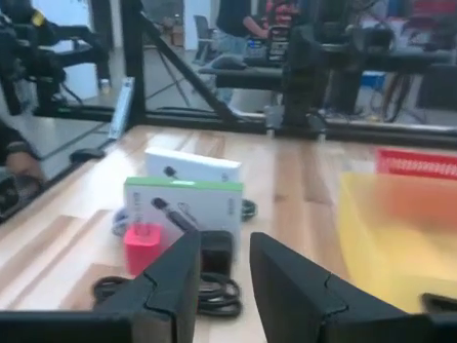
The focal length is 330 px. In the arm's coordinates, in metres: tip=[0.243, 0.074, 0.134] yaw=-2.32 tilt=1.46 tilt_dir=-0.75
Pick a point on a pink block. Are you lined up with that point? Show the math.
Pink block: at (143, 250)
Going straight down, the gripper lands: below the image
Error right in the image ≈ -0.052 m
Error up in the image ≈ 0.163 m
Image right, in the arm's axes = (cos(yaw), sin(yaw)) = (cos(-2.32), sin(-2.32)) = (-0.681, -0.732)
Image up, in the arm's axes = (-sin(yaw), cos(yaw)) = (0.732, -0.681)
Move = error right × image right + error up × image up = -0.052 × (-0.681, -0.732) + 0.163 × (0.732, -0.681) = (0.155, -0.073) m
Goal = tip + move = (0.243, 0.074) + (0.155, -0.073) = (0.398, 0.001) m
Length of the move = √(0.155² + (-0.073)²) = 0.171 m
Lined up (within 0.02 m)? 0.171 ≥ 0.02, so no
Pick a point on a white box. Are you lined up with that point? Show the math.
White box: at (175, 164)
Going straight down, the gripper lands: below the image
Error right in the image ≈ -0.028 m
Error up in the image ≈ 0.270 m
Image right, in the arm's axes = (cos(yaw), sin(yaw)) = (cos(-2.32), sin(-2.32)) = (-0.681, -0.732)
Image up, in the arm's axes = (-sin(yaw), cos(yaw)) = (0.732, -0.681)
Move = error right × image right + error up × image up = -0.028 × (-0.681, -0.732) + 0.270 × (0.732, -0.681) = (0.217, -0.163) m
Goal = tip + move = (0.243, 0.074) + (0.217, -0.163) = (0.460, -0.089) m
Length of the move = √(0.217² + (-0.163)²) = 0.271 m
Lined up (within 0.02 m)? 0.271 ≥ 0.02, so no
